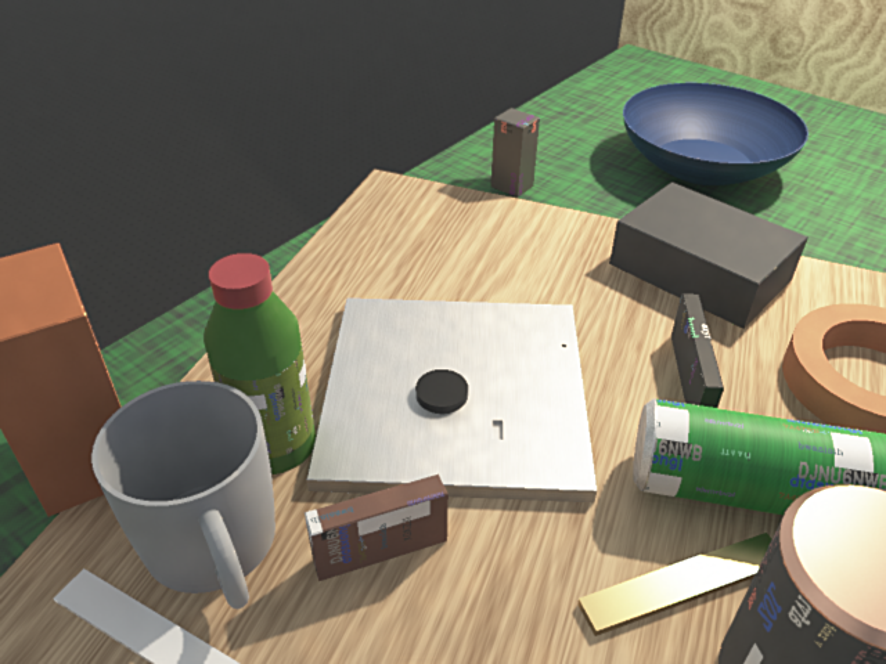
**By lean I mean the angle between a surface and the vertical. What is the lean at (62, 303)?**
90°.

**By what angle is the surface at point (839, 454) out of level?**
18°.

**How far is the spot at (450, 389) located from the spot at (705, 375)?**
15.6 centimeters.

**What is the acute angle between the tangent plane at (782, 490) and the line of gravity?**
19°.

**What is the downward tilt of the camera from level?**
41°.

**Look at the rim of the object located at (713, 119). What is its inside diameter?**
16.1 centimeters.

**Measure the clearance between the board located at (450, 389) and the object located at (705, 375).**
6.6 centimeters.

